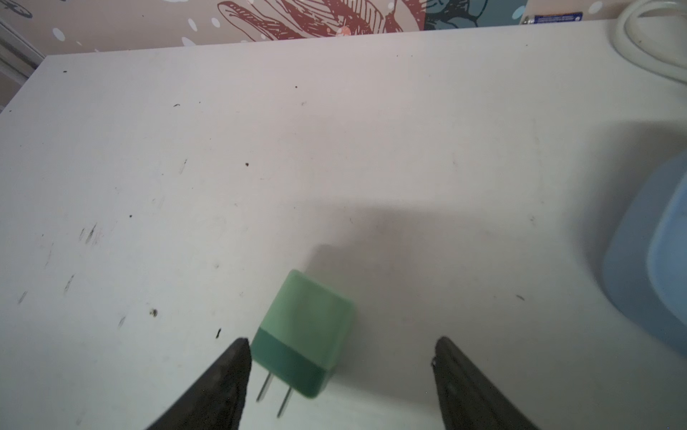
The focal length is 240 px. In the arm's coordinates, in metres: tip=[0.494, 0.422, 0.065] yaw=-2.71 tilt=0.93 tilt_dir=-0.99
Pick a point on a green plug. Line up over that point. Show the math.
Green plug: at (299, 339)
Spot straight below the gripper: (357, 344)
Error right in the picture ≈ -0.025 m
Error up in the picture ≈ 0.003 m
Picture right, in the arm's axes = (cos(yaw), sin(yaw)) = (cos(-2.71), sin(-2.71)) = (-0.908, -0.418)
Picture up, in the arm's axes = (-sin(yaw), cos(yaw)) = (0.418, -0.908)
Move = error right * picture right + error up * picture up = -0.025 * (-0.908, -0.418) + 0.003 * (0.418, -0.908) = (0.024, 0.008) m
New position = tip + move = (0.494, 0.422) + (0.024, 0.008) = (0.518, 0.430) m
Length of the move = sqrt(0.024^2 + 0.008^2) = 0.025 m
Lined up to begin with (within 0.02 m)? 0.025 >= 0.02, so no
